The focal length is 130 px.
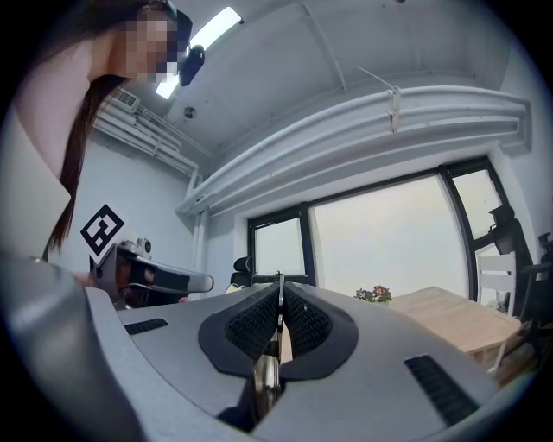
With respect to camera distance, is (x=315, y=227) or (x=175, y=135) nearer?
(x=315, y=227)

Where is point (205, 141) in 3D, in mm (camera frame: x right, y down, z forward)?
(-1445, -1506, 2079)

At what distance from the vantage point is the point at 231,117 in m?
1.761

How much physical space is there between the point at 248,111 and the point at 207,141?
98.8 cm

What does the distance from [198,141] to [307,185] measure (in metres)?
2.313

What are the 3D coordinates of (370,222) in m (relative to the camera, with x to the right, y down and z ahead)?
(0.926, 0.031, 1.189)

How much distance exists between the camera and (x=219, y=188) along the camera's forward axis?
1.577m

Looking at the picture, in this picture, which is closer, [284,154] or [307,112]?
[284,154]

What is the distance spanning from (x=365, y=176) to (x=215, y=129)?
7.988 ft

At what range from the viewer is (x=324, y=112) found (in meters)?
0.739

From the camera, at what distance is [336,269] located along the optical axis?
1.264 m

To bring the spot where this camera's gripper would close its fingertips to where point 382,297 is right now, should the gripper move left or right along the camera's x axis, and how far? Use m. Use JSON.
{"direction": "right", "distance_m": 0.553}

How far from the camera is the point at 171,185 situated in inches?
75.26

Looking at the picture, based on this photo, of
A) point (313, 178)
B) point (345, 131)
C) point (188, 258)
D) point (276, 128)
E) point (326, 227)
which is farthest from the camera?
point (188, 258)

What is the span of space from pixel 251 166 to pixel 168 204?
1738 millimetres

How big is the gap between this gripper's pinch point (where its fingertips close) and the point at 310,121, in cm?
104.7

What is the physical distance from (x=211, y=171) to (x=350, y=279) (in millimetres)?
2833

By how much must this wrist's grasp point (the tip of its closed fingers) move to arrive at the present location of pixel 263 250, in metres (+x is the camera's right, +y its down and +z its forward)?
(-0.234, 0.387, 1.671)

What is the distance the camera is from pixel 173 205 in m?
1.896

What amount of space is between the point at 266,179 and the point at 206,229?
1.390 meters

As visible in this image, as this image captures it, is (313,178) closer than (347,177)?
No

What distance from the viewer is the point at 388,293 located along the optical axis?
52.9 cm

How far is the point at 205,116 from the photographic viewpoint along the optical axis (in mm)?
1653

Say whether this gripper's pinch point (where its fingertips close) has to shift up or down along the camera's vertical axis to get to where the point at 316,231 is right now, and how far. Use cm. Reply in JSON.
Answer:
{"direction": "down", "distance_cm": 9.3}

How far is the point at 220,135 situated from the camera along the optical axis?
204.8cm

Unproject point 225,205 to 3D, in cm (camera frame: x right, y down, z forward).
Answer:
(-88.9, -23.1, 199.2)

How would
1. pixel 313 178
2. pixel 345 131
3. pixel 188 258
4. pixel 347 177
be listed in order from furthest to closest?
pixel 188 258 → pixel 313 178 → pixel 347 177 → pixel 345 131
